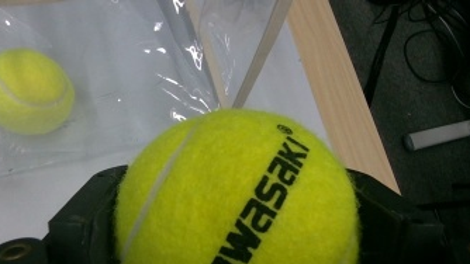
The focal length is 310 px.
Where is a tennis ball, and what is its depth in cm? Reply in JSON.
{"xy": [238, 235], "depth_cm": 6.3}
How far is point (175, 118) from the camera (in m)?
0.313
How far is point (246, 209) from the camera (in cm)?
6.4
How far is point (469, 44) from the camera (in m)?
1.372
